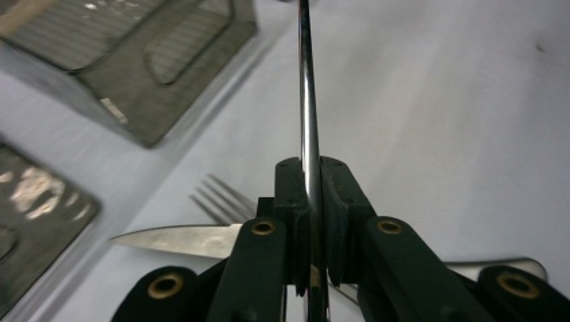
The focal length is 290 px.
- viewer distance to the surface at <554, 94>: 7.9 in.
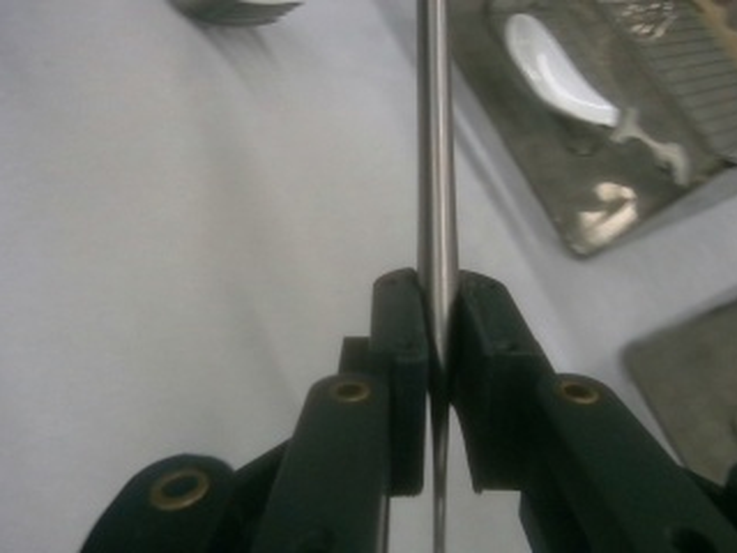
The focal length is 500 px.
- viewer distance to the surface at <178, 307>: 6.4 in.
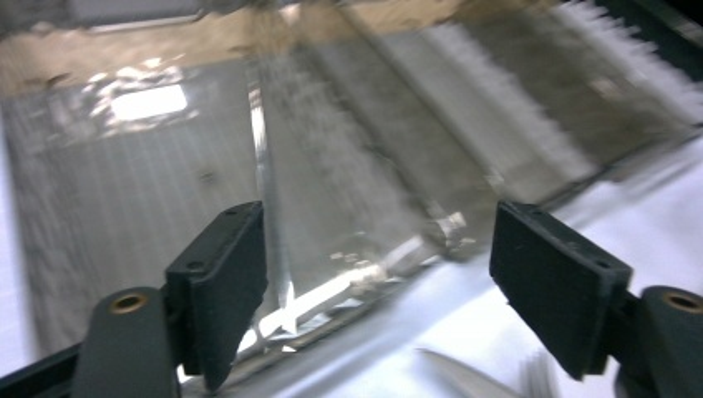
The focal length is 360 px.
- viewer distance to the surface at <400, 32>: 15.0 in.
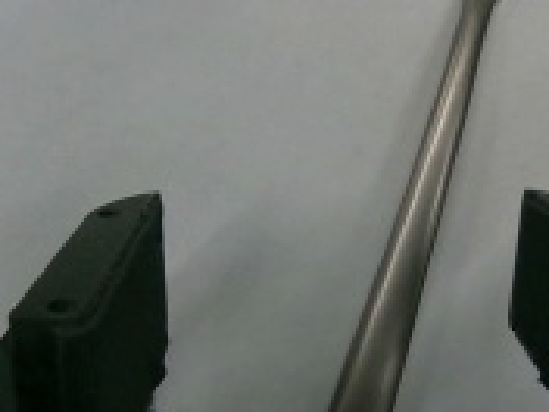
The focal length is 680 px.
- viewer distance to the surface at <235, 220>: 5.0 in.
